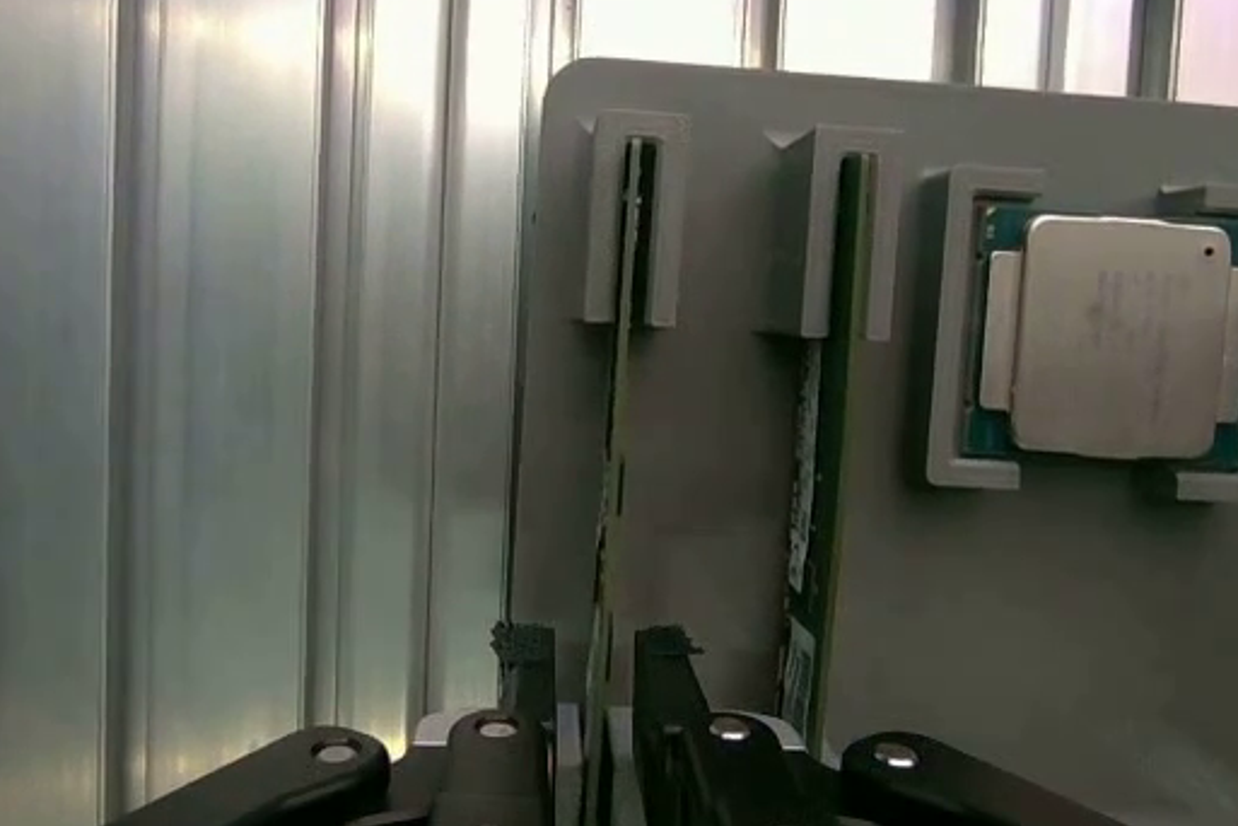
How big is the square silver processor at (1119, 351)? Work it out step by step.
Actual size: about 4.3 cm
Edge pixels: (1112, 458), (1129, 220)
Size in the image = sqrt((1129 - 1112)^2 + (458 - 220)^2) = 239 px
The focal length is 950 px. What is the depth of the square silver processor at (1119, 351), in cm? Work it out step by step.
Distance = focal length * actual size / size in the image = 950 * 4.3 / 239 = 17.1 cm
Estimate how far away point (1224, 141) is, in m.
0.183
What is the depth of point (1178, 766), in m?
0.189
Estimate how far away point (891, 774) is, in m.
0.098
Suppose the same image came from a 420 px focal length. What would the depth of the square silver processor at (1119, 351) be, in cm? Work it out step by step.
Distance = focal length * actual size / size in the image = 420 * 4.3 / 239 = 7.6 cm
